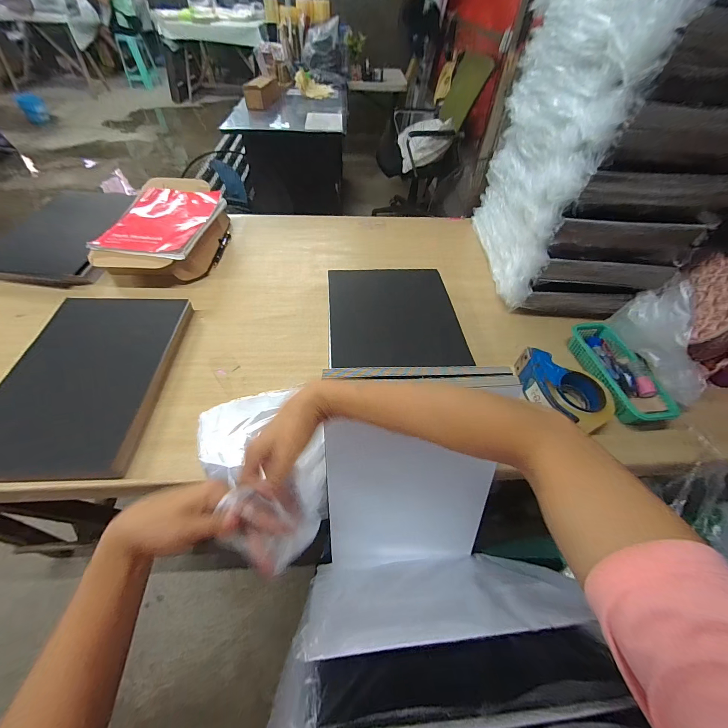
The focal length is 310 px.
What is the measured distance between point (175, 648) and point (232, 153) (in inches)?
107.12

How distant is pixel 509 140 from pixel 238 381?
2.882ft

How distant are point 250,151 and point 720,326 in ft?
8.39

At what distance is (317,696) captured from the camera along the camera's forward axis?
21.5cm

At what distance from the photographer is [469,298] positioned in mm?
788

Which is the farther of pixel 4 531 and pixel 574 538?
pixel 4 531

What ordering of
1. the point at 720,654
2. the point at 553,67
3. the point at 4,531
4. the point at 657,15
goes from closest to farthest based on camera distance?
the point at 720,654
the point at 657,15
the point at 553,67
the point at 4,531

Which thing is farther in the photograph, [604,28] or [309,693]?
[604,28]

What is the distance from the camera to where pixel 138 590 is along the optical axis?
0.28 m

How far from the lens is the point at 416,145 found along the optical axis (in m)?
2.39

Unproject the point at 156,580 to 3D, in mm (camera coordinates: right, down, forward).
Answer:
(-764, 796, 1139)

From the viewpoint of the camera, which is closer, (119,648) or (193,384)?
(119,648)

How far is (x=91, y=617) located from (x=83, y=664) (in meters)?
0.03

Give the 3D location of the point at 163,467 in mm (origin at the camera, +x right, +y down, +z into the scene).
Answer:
(-320, 166, 496)

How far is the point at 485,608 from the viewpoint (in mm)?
274

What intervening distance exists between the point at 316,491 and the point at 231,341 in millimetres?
428

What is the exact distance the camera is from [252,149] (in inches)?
84.59

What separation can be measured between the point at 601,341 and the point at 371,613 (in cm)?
70.3

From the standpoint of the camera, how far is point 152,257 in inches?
27.84

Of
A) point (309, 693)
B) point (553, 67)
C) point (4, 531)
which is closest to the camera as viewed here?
point (309, 693)

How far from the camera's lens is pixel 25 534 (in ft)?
3.05

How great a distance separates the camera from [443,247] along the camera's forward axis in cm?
95.5

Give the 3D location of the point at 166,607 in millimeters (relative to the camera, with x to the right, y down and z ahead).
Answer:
(-716, 881, 1124)
